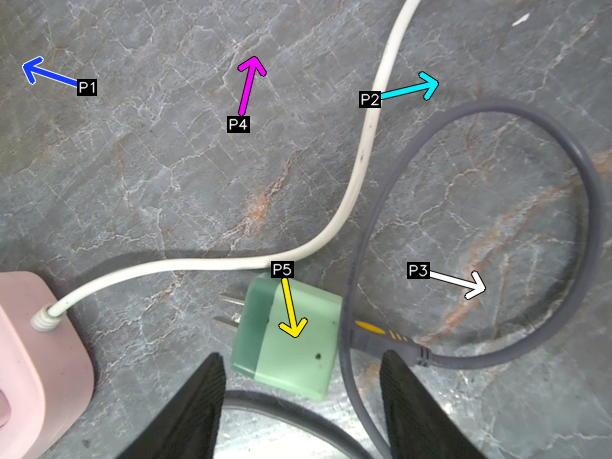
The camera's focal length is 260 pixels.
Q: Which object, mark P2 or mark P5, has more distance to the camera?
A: It's mark P2.
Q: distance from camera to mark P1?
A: It's roughly 0.171m from the lens.
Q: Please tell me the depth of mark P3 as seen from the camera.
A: It's about 0.125m away.
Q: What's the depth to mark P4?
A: Maybe 0.146m.
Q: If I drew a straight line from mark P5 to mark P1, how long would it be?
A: ~0.251m
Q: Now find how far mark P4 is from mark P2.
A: Around 0.099m.
